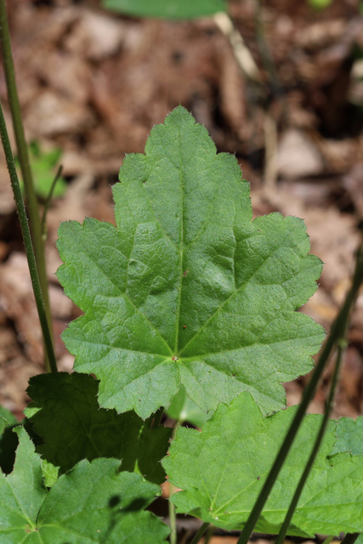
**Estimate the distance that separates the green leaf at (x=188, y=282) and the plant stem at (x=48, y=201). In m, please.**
0.059

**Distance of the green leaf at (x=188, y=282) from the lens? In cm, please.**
25.8

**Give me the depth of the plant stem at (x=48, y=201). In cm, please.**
28.1

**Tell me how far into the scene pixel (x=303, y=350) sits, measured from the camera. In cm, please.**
24.9

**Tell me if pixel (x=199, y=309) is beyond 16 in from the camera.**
No.

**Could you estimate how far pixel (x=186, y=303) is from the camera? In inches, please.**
10.1

